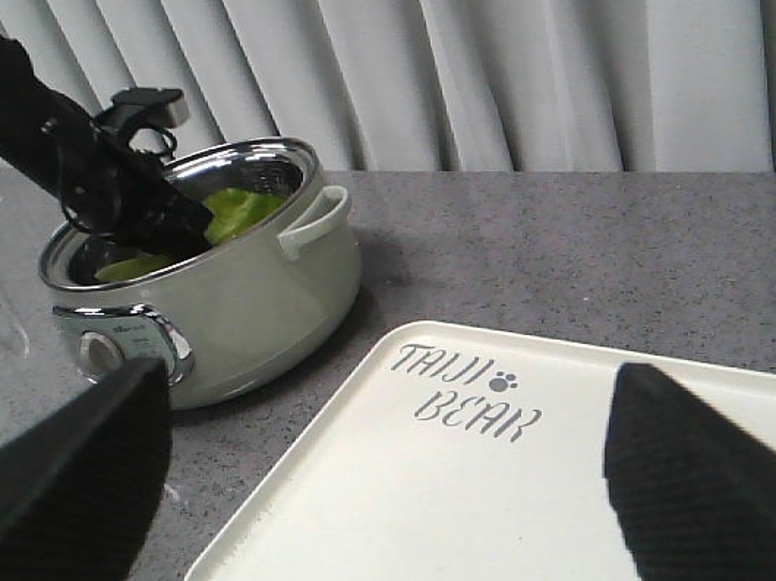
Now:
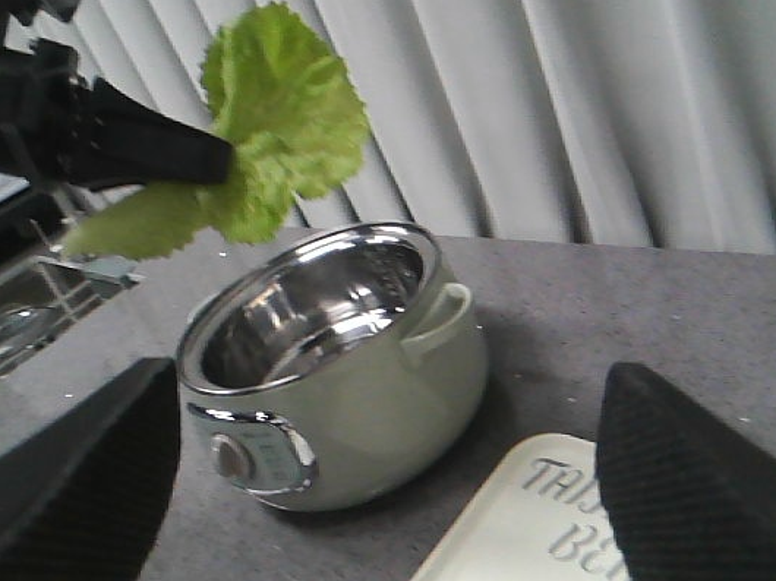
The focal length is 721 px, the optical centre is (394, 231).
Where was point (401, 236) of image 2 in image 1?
[280, 152]
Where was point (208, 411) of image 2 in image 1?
[77, 310]
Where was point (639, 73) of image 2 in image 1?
[499, 0]
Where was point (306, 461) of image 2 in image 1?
[182, 354]
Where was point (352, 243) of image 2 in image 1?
[229, 160]
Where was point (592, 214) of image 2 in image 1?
[457, 139]
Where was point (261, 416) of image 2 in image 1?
[135, 309]
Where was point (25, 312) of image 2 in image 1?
out of view
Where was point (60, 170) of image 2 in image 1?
moved
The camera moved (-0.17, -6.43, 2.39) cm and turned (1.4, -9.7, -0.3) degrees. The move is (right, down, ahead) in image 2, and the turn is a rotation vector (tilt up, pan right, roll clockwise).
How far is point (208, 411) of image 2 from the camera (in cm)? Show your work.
Same point in image 1: (77, 310)
Lens distortion: small
Without the rotation = (77, 310) rotated by (-1.4, 9.7, 0.3) degrees = (213, 322)
Shift in y = 322 − 411 = -89 px
Pixels from centre = 322 − 231 = 91 px
Depth = (focal length × move down − pixels from centre × move ahead) / shift = (721 × (-6.43) − 91 × 2.39) / (-89) = (-4636.03 − 217.49) / (-89) = -4853.52 / (-89) = 54.5 cm
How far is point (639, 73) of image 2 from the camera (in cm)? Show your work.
Same point in image 1: (499, 0)
Lens distortion: small
Without the rotation = (499, 0) rotated by (-1.4, 9.7, 0.3) degrees = (628, 11)
Shift in y = 11 − 73 = -62 px
Pixels from centre = 11 − 231 = -220 px
Depth = (focal length × move down − pixels from centre × move ahead) / shift = (721 × (-6.43) − (-220) × 2.39) / (-62) = (-4636.03 − (-525.8)) / (-62) = -4110.23 / (-62) = 66.3 cm
